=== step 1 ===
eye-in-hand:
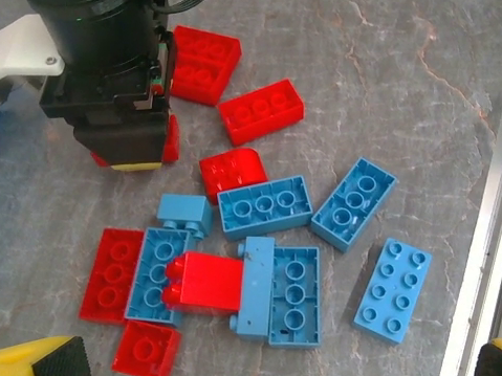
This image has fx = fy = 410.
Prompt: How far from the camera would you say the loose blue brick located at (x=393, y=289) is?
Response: 26.7 cm.

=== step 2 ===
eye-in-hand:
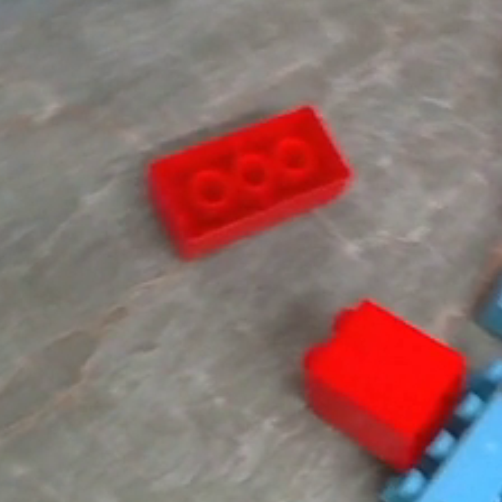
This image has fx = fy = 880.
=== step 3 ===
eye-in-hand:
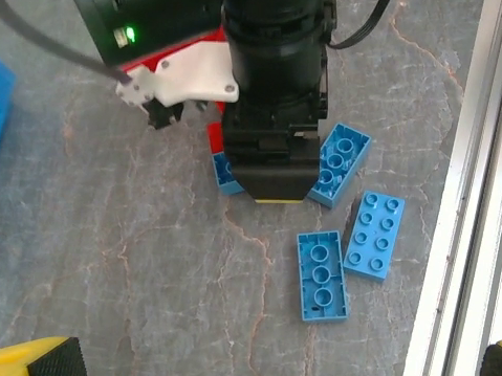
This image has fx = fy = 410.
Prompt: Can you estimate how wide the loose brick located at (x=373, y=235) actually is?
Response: 3.2 cm.

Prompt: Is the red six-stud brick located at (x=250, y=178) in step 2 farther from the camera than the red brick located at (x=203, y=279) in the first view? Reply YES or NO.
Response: YES.

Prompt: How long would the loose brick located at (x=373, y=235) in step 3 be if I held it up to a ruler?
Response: 6.4 cm.

